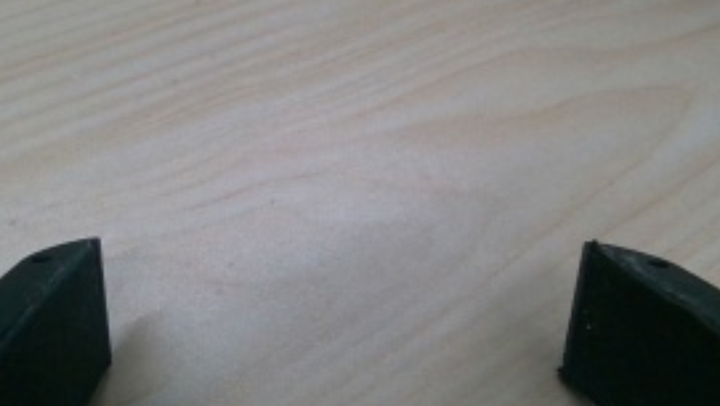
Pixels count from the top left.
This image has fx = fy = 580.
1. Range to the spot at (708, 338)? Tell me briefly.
Close to 7.0 cm.
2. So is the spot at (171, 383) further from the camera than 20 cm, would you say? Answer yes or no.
no
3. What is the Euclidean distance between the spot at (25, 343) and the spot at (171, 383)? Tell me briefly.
Roughly 3.8 cm in a straight line.
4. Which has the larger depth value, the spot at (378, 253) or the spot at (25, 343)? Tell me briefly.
It would be the spot at (378, 253).
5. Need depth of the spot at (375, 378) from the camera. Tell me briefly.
It's about 10.0 cm away.
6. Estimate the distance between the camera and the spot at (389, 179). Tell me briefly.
12.3 cm or so.
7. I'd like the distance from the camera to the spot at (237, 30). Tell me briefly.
It's roughly 14.2 cm from the lens.
